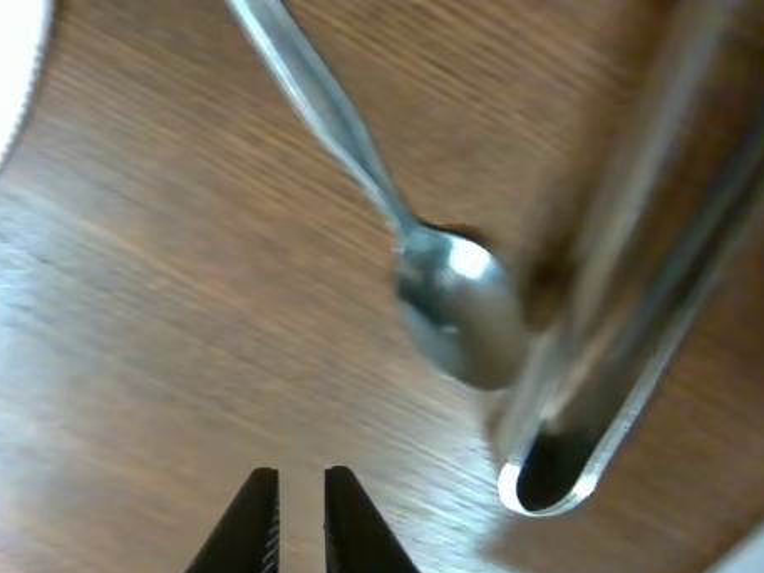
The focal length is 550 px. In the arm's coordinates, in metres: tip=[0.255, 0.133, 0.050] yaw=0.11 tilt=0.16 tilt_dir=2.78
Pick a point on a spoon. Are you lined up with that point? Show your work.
Spoon: at (451, 282)
Spot straight below the gripper: (335, 344)
Offset right in the picture: about 0.029 m
Offset up in the picture: about 0.020 m
Picture right, in the arm's axes = (cos(yaw), sin(yaw)) = (cos(0.11), sin(0.11)) = (0.994, 0.110)
Picture up, in the arm's axes = (-sin(yaw), cos(yaw)) = (-0.110, 0.994)
Move = offset right * picture right + offset up * picture up = 0.029 * (0.994, 0.110) + 0.020 * (-0.110, 0.994) = (0.027, 0.023) m
Target = tip + move = (0.255, 0.133) + (0.027, 0.023) = (0.282, 0.156) m
Length of the move = sqrt(0.027^2 + 0.023^2) = 0.035 m
Lined up (within 0.02 m)? 0.035 >= 0.02, so no
